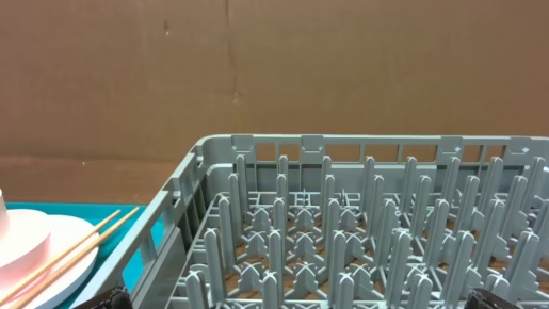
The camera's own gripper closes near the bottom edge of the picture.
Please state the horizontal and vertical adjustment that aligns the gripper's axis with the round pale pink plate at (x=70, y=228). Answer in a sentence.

Move the gripper 26.2 cm left and 14.5 cm down.

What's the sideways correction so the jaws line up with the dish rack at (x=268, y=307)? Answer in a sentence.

I'd say 2.0 cm left.

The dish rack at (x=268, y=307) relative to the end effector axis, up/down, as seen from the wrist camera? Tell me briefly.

Just 11.1 cm down.

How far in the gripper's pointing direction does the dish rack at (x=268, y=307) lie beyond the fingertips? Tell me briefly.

11.1 cm from the fingertips.

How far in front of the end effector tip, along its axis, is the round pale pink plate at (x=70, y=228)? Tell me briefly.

26.3 cm more.

